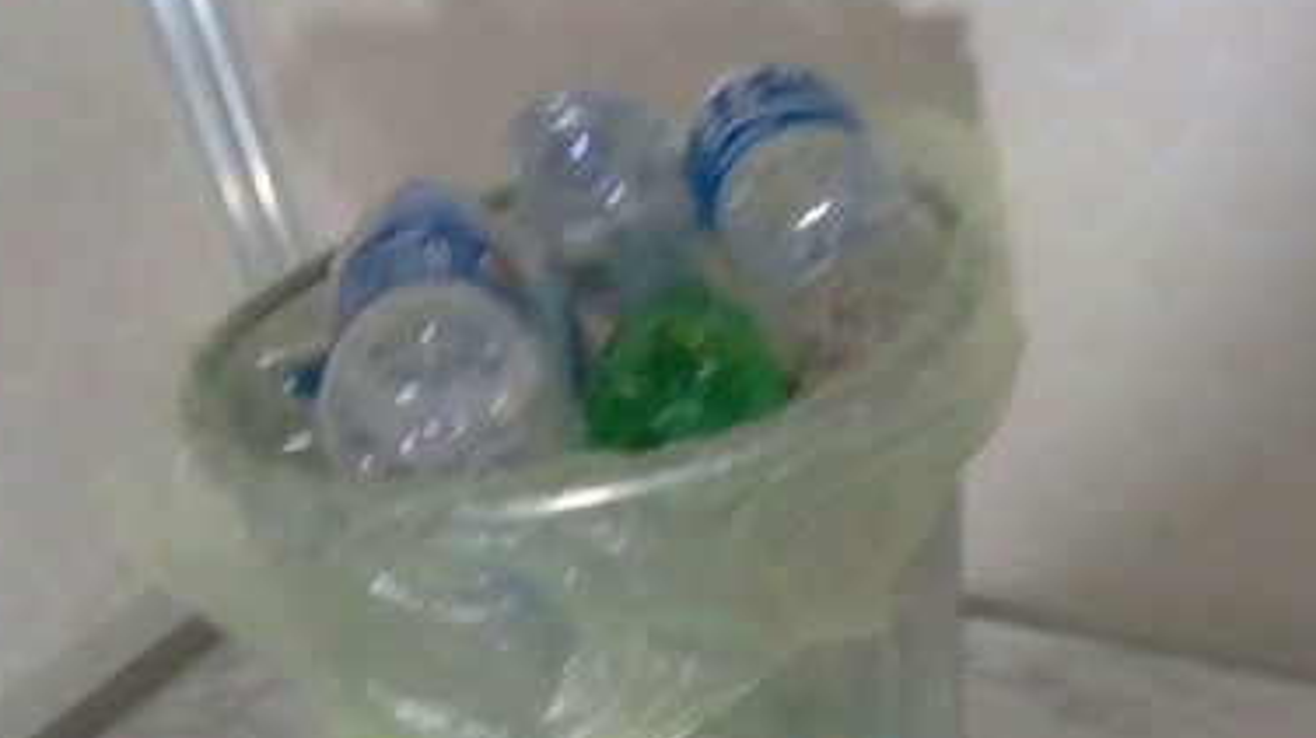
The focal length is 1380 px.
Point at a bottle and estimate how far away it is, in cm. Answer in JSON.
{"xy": [813, 215], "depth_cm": 43.0}
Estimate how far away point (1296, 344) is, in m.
0.587
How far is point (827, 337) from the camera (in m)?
0.424
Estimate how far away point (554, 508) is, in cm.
33.7
